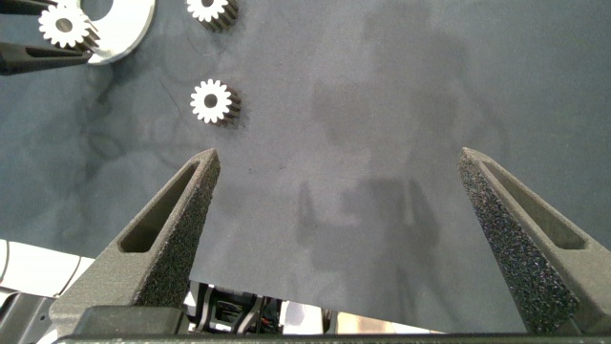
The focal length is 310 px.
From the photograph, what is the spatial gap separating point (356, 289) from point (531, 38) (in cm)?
27.3

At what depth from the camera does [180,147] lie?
1.071 ft

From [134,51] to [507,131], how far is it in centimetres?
38.5

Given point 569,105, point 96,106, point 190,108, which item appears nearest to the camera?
point 569,105

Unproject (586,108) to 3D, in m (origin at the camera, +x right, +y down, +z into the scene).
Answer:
(0.234, -0.054, 0.260)

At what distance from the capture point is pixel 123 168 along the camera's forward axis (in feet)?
1.111

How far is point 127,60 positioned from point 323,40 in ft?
0.713

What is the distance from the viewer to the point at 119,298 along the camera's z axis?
66mm

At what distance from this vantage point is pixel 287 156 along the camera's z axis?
1.004 ft

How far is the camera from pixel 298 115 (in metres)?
0.304

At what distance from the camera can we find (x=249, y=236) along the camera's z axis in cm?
31.2

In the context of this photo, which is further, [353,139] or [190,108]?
[190,108]

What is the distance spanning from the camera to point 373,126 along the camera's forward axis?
0.291 m

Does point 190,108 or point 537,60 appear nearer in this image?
point 537,60

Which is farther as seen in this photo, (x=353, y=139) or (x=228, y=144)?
(x=228, y=144)

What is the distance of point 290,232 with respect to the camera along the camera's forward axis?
305 millimetres

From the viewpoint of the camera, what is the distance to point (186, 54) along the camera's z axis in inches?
12.85

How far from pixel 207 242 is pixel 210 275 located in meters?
0.035

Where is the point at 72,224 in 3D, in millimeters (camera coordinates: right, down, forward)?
(-271, 59, 350)

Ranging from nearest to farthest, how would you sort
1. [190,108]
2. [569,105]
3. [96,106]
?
1. [569,105]
2. [190,108]
3. [96,106]

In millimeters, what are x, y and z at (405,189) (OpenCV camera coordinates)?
(88, 16, 286)

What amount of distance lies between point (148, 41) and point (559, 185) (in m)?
0.425

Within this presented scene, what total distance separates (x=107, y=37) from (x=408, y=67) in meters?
0.319
